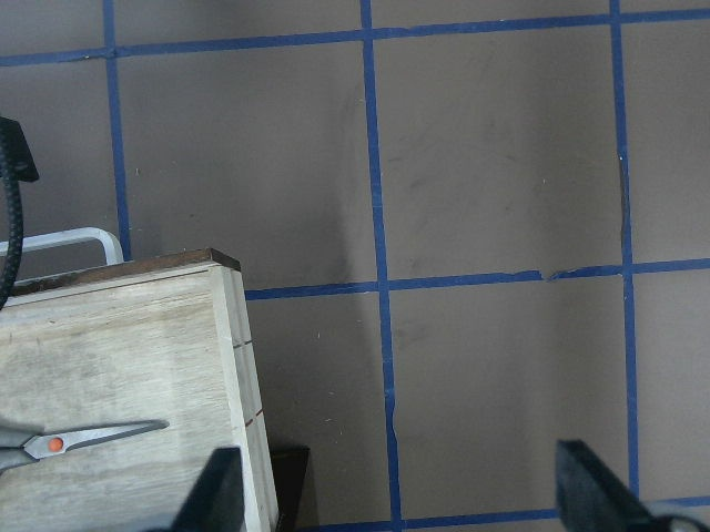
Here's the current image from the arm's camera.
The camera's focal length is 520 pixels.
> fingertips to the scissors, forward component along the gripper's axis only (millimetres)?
205mm
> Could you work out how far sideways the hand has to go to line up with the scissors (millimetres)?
259mm to the left
